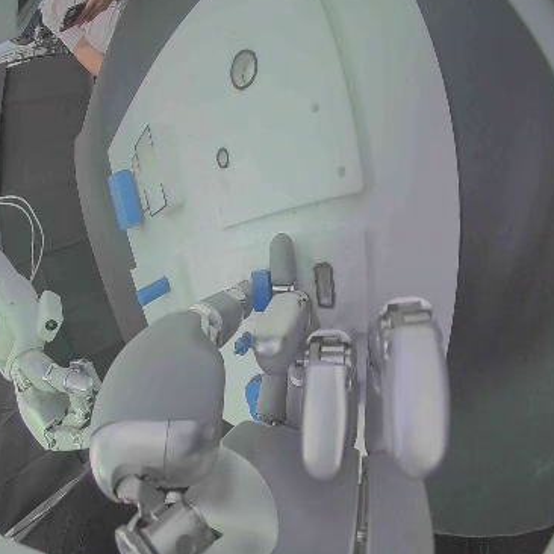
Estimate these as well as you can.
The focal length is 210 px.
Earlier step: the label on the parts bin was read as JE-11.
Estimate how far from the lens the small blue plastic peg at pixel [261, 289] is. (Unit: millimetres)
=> about 131 millimeters
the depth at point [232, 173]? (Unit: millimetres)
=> about 138 millimeters
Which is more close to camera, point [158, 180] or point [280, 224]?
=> point [280, 224]
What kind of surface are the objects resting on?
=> A pale, smooth tabletop
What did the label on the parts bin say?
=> The label on the parts bin said JE-11.
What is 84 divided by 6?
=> 84 divided by 6 is 14.
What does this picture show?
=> A grey robotic hand reaches over a pale table, with several blue pieces near its fingers and a flat board with round holes beyond them.
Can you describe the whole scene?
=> A large grey robotic hand is seen close up above a pale table that holds several blue pieces and a flat, light-coloured board with round openings. Another robotic hand is at the left over a dark floor. Part of a person is visible in the top left corner.
